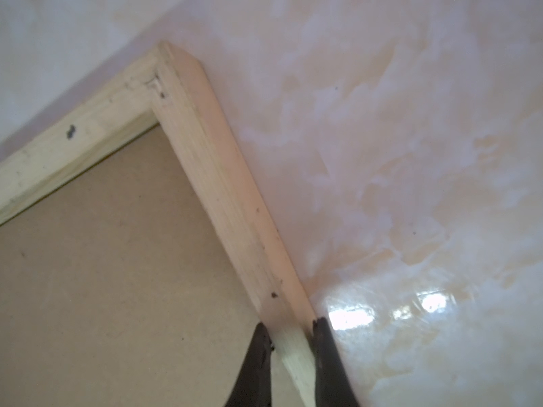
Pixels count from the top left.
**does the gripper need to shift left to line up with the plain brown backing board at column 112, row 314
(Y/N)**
Y

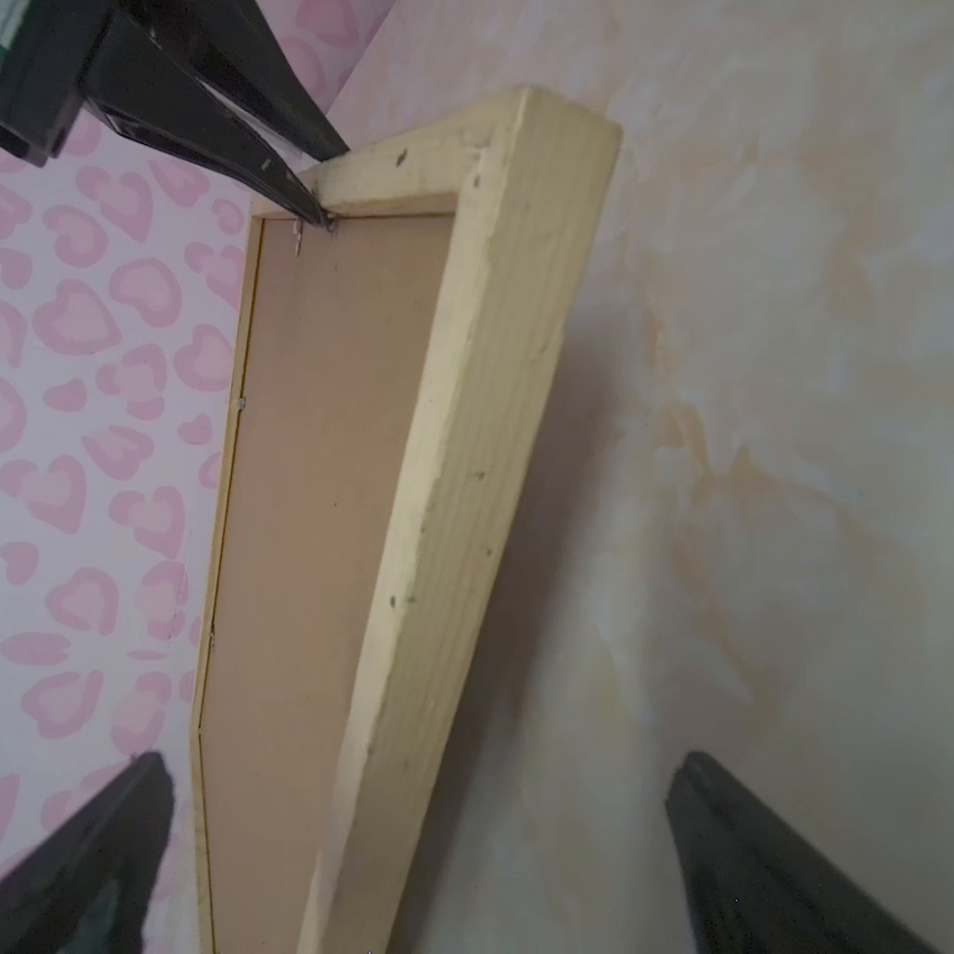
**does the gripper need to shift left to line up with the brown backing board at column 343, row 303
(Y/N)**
Y

